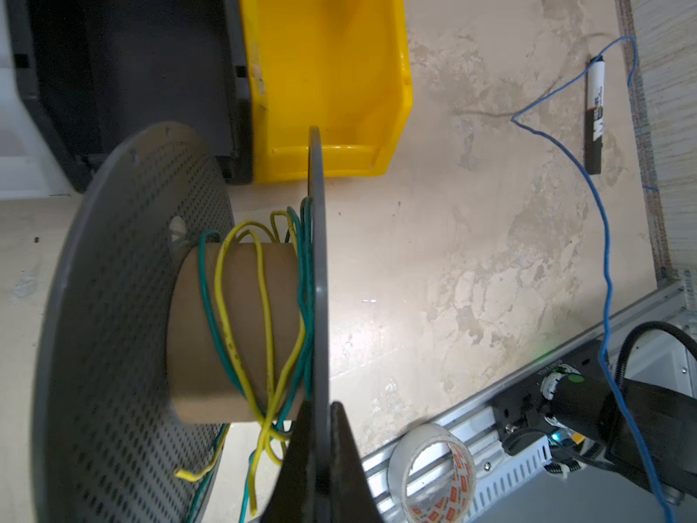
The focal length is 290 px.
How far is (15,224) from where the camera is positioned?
0.641ft

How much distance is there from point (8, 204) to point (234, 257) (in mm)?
212

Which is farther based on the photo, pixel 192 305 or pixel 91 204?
pixel 192 305

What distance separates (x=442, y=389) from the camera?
1.142 ft

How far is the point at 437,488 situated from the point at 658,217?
1.717ft

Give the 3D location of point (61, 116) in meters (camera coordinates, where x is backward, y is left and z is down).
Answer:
(-0.158, 0.171, -0.081)

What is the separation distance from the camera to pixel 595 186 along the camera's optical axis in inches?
17.32

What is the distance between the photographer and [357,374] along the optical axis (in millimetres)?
306

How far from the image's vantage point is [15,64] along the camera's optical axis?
0.444 feet

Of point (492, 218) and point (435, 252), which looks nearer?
point (435, 252)

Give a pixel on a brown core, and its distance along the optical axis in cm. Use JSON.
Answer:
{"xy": [204, 335], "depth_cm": 11.8}

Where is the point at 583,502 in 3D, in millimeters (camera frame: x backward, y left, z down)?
(-438, -319, 306)

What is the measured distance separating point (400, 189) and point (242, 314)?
24.1 cm

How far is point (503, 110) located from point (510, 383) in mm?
315

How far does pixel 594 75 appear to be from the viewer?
0.418 m

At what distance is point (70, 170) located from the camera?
17.0 centimetres

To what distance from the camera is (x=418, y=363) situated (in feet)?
1.096

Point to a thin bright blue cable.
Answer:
(607,236)
